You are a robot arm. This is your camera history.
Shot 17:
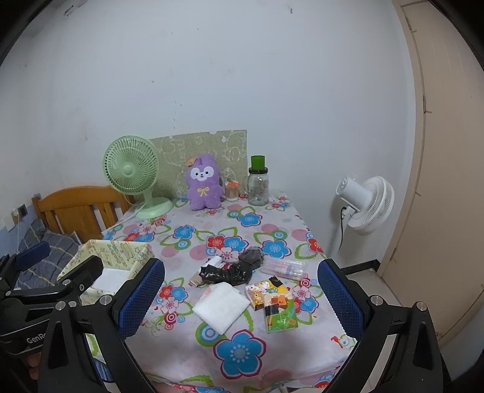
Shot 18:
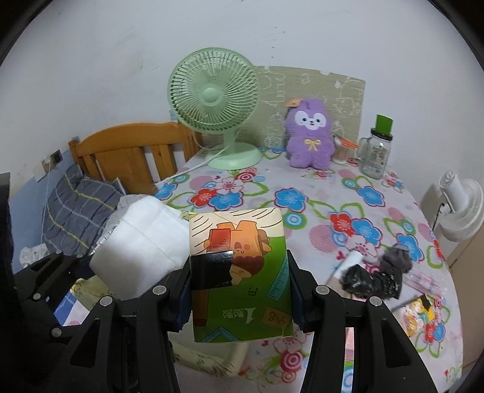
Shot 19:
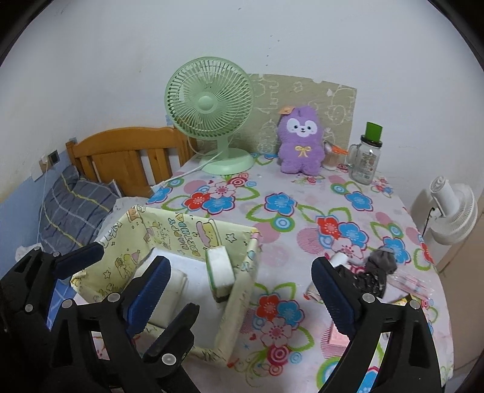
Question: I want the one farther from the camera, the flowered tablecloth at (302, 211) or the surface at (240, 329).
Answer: Between the flowered tablecloth at (302, 211) and the surface at (240, 329), the greater distance from the camera belongs to the flowered tablecloth at (302, 211).

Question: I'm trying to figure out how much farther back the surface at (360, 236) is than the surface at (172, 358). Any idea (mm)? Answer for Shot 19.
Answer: Along the optical axis, the surface at (360, 236) is offset behind the surface at (172, 358) by 262mm.

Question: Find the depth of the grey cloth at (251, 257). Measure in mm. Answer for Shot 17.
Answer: By my estimate, the grey cloth at (251, 257) is 415mm from the camera.

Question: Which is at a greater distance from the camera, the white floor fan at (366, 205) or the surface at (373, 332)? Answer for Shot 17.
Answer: Between the white floor fan at (366, 205) and the surface at (373, 332), the greater distance from the camera belongs to the white floor fan at (366, 205).

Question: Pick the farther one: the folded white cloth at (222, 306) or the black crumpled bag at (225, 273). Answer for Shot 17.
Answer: Checking the folded white cloth at (222, 306) against the black crumpled bag at (225, 273), the farther from the camera turns out to be the black crumpled bag.

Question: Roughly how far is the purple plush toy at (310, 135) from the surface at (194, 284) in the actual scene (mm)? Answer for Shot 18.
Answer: The distance of the purple plush toy at (310, 135) from the surface at (194, 284) is about 487mm.

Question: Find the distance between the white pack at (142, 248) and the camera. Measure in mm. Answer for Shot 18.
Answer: The scene depth at the white pack at (142, 248) is 127mm.

